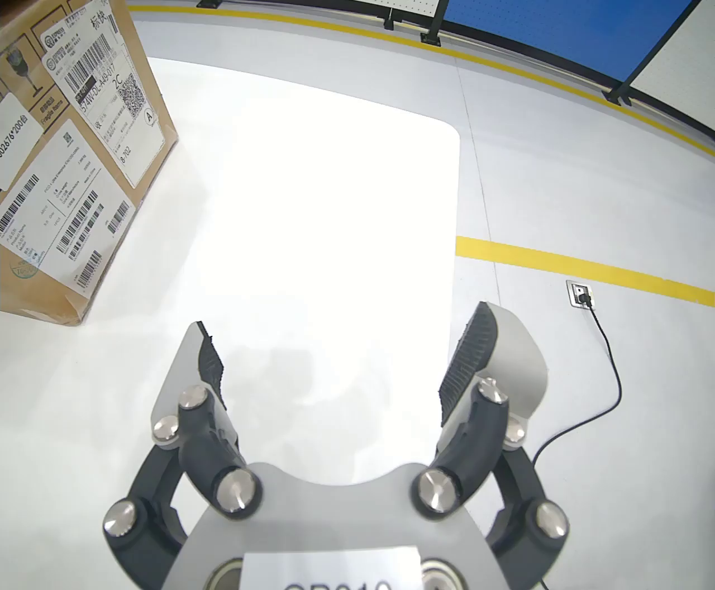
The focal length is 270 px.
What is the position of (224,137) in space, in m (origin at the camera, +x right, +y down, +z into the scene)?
(-0.152, -0.179, 0.311)

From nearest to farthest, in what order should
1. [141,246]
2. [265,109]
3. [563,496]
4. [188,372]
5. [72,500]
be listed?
[188,372]
[72,500]
[141,246]
[265,109]
[563,496]

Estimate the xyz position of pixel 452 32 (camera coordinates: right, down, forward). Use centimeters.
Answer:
(64.9, -168.4, 165.3)

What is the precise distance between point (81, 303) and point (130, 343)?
0.058 meters

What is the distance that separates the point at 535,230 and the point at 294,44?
1.752m

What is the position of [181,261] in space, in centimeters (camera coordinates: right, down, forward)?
(-15.9, -2.6, 24.7)

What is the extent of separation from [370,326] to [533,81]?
231.8 cm

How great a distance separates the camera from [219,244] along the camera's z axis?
0.258m

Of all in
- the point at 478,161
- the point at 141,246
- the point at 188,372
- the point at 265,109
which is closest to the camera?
the point at 188,372

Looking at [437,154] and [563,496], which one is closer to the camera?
[437,154]

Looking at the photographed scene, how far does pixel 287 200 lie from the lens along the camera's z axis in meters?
0.287

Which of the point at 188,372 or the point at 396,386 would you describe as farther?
the point at 396,386

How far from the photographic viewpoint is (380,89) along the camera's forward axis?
142.9 centimetres

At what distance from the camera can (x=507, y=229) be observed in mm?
1129

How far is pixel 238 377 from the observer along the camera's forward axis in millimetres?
216

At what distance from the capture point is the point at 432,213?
0.996 feet

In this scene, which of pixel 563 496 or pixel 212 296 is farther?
pixel 563 496

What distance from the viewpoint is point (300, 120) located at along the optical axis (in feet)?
1.105

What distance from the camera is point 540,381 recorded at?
7.7 centimetres

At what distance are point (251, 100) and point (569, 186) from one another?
156.9 cm

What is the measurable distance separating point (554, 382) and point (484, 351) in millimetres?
1055

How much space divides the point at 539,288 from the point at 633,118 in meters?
1.857

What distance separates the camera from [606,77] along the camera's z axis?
172.6cm
